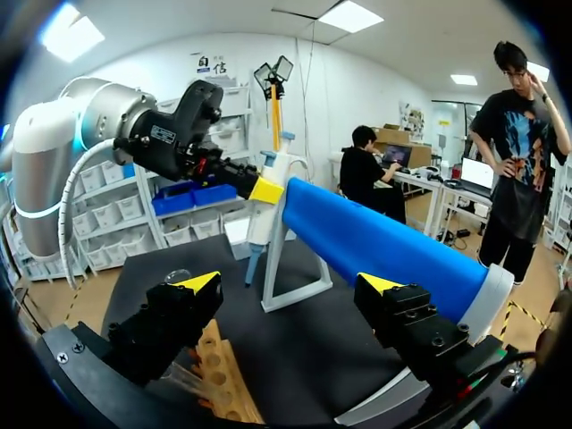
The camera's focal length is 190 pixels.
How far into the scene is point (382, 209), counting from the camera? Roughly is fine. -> 1.6 m
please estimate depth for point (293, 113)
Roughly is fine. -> 2.3 m
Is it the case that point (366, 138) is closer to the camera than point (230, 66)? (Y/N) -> Y
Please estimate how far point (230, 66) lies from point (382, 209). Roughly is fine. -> 2.4 m
